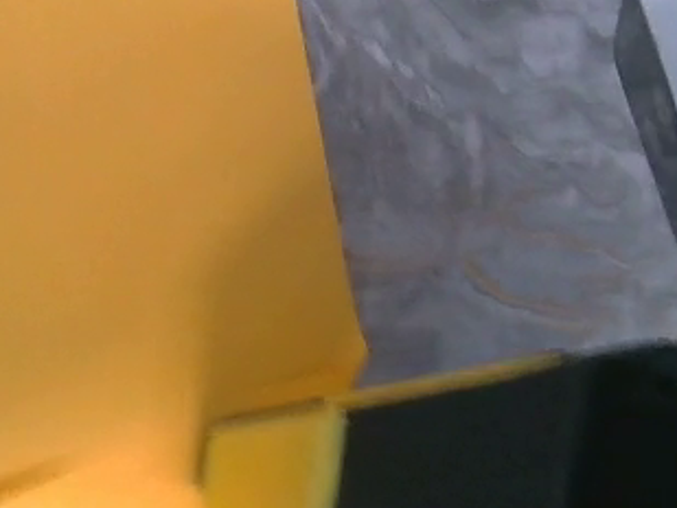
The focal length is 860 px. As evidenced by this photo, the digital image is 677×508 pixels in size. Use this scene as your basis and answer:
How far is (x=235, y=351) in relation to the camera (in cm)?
16.3

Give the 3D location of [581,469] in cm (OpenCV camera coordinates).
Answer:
(3.3, 3.0, 11.9)

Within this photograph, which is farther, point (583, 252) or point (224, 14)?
point (583, 252)

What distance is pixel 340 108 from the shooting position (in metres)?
0.180

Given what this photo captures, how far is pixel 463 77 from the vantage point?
20.2 centimetres

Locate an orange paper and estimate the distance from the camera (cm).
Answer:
(60, 206), 14.4 cm

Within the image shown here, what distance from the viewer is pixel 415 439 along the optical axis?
0.123 m

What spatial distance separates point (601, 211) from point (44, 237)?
147mm

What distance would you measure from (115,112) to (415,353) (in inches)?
3.28

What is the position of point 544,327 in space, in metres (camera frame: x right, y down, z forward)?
(0.050, 0.018, 0.216)

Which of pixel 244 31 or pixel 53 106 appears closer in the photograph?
pixel 53 106

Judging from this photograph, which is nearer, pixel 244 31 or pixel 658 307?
pixel 244 31

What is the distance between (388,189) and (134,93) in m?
0.060

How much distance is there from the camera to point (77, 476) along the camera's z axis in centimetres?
14.4

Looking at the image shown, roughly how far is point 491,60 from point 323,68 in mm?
49

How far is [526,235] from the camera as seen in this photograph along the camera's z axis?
8.37 inches

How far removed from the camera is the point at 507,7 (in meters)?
0.211

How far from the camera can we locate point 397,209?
18.9 centimetres
